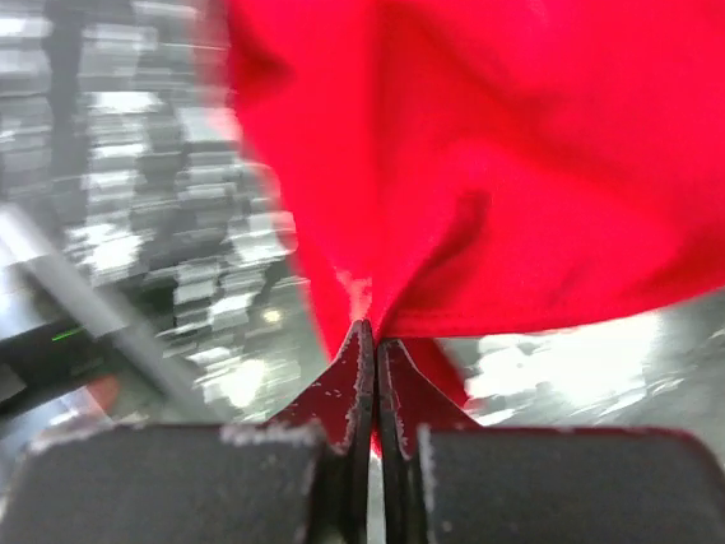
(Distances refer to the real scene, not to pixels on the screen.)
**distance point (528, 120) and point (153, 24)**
233 mm

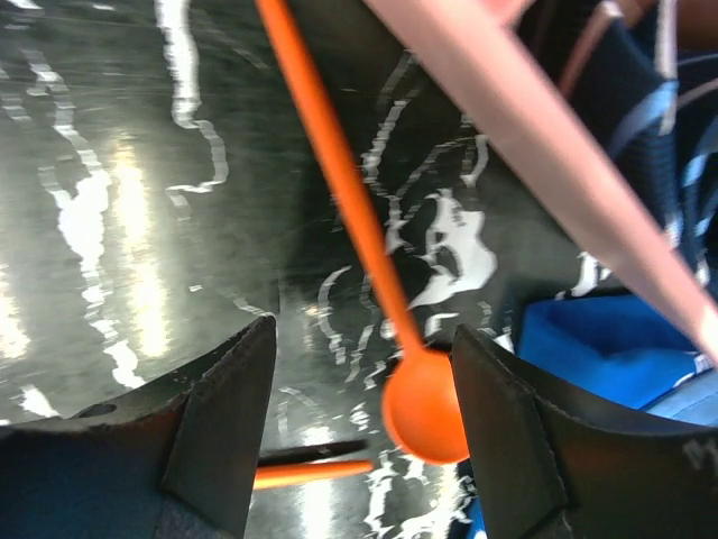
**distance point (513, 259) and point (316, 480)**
127 mm

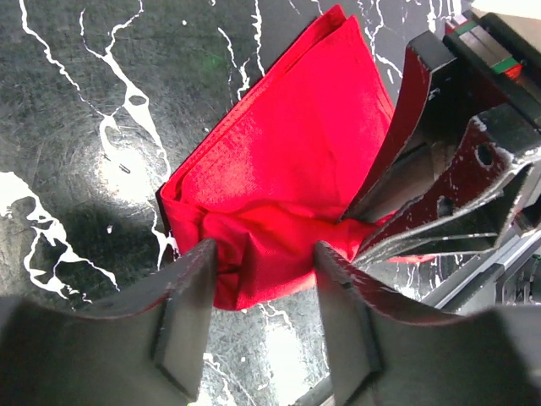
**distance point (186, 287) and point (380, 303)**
51 mm

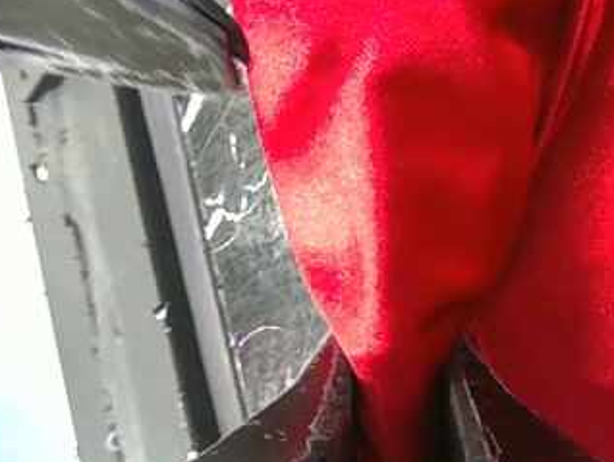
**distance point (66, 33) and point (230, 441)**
52 mm

